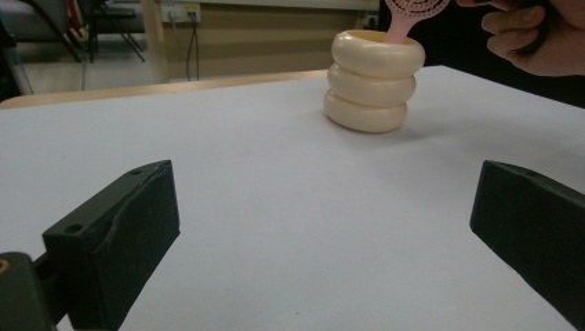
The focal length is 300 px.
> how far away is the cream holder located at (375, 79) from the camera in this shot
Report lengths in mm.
Estimated at 317 mm.
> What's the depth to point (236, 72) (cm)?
Looks like 161.3 cm.
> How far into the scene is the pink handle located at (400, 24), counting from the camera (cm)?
About 32.4 cm.
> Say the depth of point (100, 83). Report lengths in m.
About 2.299 m from the camera.
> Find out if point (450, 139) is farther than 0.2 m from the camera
yes
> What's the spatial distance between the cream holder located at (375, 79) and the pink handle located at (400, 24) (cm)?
7.0 cm or so.
